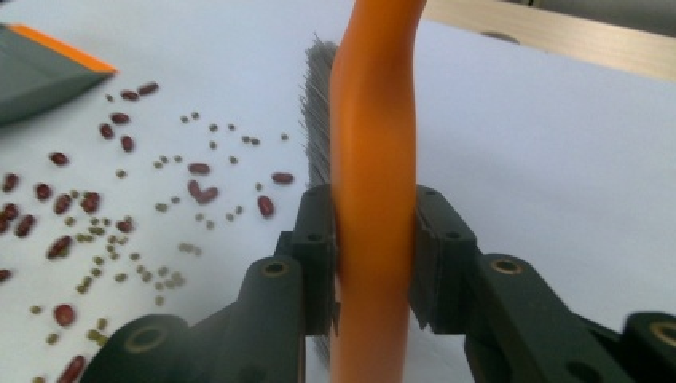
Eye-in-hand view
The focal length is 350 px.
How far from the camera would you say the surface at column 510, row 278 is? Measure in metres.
approx. 0.065 m
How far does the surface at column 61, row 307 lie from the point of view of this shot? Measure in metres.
approx. 0.201 m
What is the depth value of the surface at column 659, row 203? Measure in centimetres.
approx. 20.9 cm
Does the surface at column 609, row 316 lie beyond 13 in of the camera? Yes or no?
no
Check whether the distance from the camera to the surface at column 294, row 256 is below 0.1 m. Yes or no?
yes
